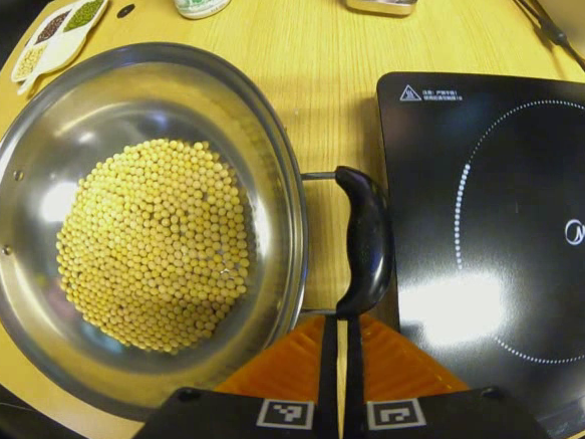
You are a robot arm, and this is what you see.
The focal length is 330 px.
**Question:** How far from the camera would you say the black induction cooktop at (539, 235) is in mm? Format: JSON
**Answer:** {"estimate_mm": 139}

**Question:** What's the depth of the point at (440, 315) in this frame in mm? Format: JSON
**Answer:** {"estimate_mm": 144}

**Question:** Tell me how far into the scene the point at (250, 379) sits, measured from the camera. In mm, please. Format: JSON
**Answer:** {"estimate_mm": 94}

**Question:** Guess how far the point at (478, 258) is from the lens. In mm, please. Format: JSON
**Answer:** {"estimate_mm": 144}

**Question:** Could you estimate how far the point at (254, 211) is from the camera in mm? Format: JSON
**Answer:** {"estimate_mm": 204}

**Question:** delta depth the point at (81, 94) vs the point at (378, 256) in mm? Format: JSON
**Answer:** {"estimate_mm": 62}

